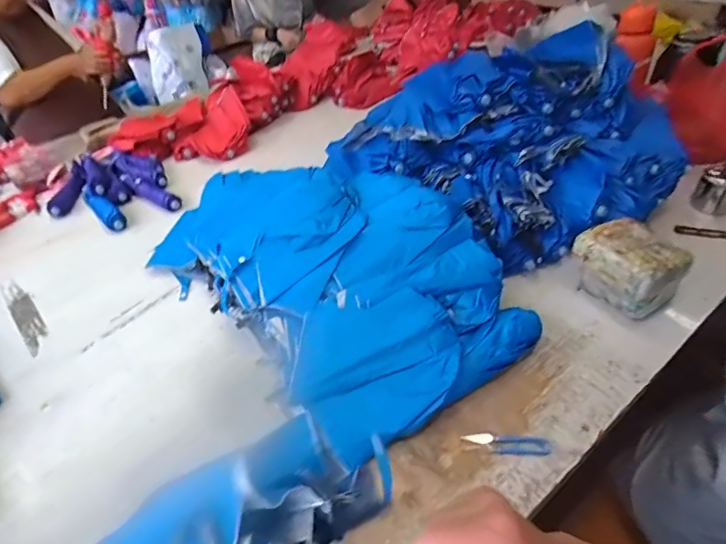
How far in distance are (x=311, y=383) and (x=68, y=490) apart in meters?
0.390

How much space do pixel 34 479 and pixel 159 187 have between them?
33.00 inches

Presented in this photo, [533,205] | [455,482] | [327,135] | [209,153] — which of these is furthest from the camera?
[327,135]

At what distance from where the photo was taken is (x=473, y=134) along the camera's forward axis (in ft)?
3.308

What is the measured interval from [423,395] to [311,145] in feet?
4.078

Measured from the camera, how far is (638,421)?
4.759ft

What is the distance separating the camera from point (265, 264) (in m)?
0.816

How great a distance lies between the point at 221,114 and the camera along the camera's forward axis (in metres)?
1.572

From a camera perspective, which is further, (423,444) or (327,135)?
(327,135)

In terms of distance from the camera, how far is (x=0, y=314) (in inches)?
38.93

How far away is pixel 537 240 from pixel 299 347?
1.721 ft

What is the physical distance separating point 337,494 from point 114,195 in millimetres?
1241

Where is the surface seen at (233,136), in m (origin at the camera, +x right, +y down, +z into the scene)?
(-0.425, -0.443, 1.463)

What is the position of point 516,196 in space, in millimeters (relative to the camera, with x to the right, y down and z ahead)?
(308, -150, 894)

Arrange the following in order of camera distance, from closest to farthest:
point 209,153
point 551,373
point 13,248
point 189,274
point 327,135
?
point 551,373
point 189,274
point 13,248
point 209,153
point 327,135

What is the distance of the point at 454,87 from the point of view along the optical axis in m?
1.050

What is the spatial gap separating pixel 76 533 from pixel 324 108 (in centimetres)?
153.0

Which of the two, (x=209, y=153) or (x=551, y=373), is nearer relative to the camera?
(x=551, y=373)

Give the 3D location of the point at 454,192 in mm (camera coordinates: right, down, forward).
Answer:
(201, -173, 978)

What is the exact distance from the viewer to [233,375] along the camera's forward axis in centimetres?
76.0

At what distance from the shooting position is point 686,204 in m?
0.952

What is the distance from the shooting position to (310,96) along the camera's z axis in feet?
5.706

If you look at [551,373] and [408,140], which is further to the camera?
[408,140]
